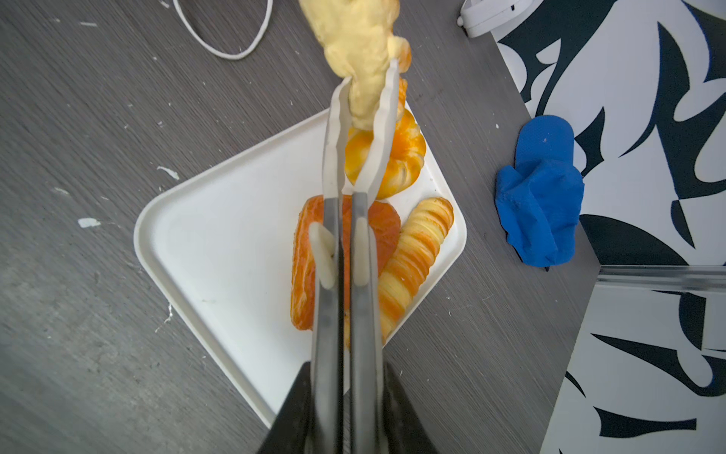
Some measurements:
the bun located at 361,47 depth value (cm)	14
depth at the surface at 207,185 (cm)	21
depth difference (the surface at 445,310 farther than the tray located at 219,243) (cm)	11
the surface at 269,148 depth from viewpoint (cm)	24
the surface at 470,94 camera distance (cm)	39
